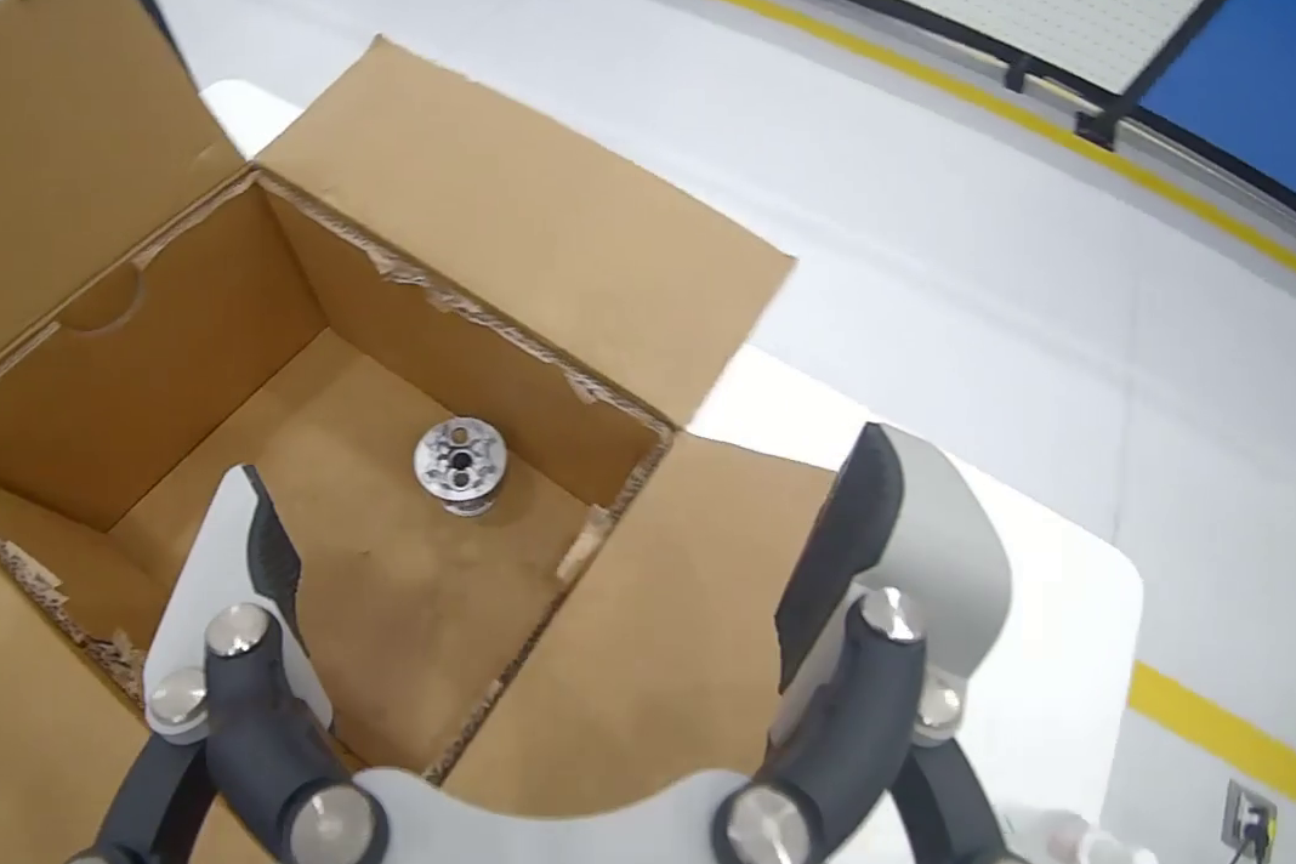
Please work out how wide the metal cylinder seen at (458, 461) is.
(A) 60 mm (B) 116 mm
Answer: A
